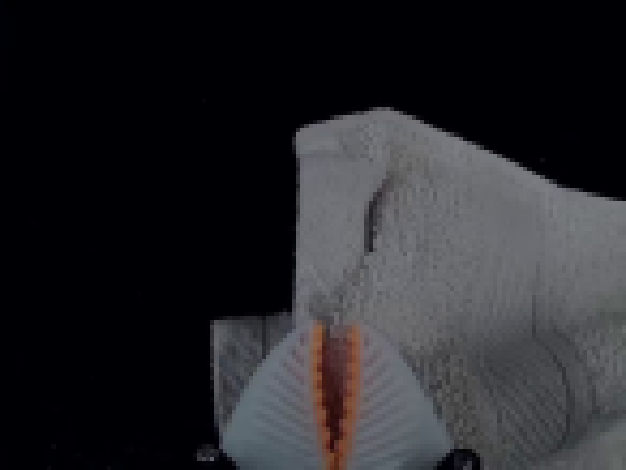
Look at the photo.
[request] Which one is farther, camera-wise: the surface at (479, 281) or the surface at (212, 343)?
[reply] The surface at (212, 343).
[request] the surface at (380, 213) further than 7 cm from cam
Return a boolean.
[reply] True
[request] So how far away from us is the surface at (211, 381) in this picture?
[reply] Roughly 16.8 cm.
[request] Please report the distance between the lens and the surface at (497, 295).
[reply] Roughly 14.9 cm.
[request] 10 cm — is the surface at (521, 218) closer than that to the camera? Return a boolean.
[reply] False
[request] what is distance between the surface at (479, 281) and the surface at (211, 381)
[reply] Roughly 9.1 cm.
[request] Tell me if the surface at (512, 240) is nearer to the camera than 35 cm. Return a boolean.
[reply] True
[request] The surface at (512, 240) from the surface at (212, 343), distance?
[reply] Roughly 10.1 cm.
